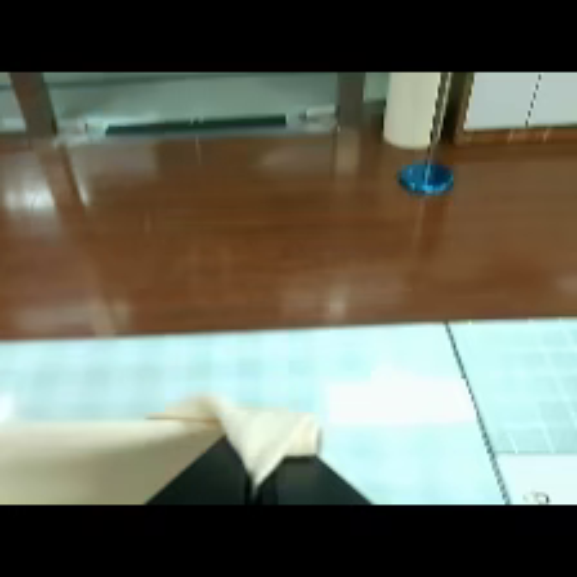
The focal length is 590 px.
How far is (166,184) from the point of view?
125.3 cm

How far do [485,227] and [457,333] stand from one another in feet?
1.057

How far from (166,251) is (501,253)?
598 mm

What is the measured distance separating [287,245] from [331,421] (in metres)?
0.392

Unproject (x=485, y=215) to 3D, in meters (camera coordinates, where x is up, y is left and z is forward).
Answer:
(0.202, -0.448, 1.128)

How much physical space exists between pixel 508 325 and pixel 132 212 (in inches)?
28.42

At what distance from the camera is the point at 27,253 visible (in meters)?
1.088

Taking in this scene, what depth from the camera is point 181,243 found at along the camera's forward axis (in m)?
1.097

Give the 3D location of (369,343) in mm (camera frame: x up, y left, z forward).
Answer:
(-35, -180, 891)

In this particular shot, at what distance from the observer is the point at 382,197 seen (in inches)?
46.62

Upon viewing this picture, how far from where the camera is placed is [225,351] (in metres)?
0.895

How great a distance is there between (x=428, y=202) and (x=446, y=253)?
0.540 ft

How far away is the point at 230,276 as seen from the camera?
3.359 feet

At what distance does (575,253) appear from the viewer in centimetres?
103.7

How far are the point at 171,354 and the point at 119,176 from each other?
55.2cm

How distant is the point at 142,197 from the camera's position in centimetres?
121.6

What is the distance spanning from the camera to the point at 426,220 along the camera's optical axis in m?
1.121

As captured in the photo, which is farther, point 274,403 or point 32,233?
point 32,233

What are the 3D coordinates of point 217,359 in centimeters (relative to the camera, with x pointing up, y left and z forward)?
(-5.8, 4.9, 88.5)
